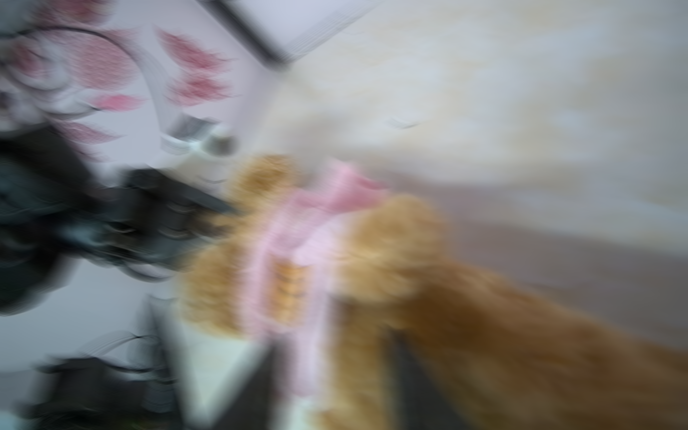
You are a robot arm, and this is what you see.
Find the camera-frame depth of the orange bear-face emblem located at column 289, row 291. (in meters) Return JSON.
{"value_m": 0.132}

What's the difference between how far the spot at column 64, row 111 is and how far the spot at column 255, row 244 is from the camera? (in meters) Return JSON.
{"value_m": 0.355}

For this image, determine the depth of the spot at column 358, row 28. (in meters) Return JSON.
{"value_m": 0.457}

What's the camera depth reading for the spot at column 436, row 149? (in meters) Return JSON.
{"value_m": 0.228}

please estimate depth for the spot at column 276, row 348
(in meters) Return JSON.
{"value_m": 0.083}

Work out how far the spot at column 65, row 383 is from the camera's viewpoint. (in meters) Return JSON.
{"value_m": 0.309}

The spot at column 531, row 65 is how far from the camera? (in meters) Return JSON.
{"value_m": 0.197}

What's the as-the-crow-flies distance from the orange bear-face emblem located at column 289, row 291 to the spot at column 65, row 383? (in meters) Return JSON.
{"value_m": 0.403}

